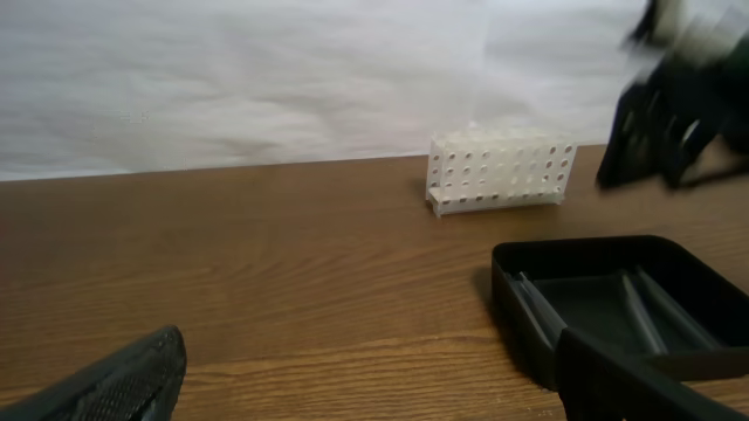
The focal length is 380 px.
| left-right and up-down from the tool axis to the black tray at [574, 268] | 19.0 cm right, 14.3 cm down |
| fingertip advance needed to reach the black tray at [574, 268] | 25.1 cm |
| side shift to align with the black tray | 19.0 cm right |
